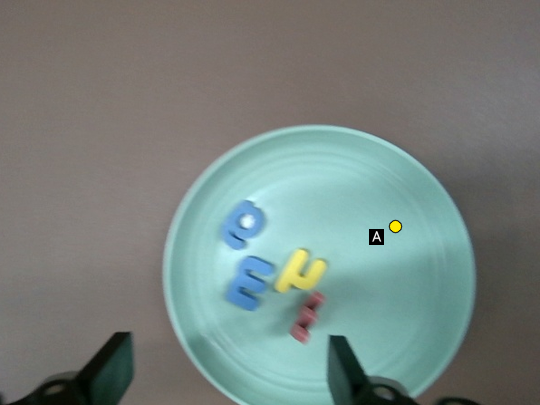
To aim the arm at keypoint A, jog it 4 inches right and 2 inches up.
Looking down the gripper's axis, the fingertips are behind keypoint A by 3 inches.
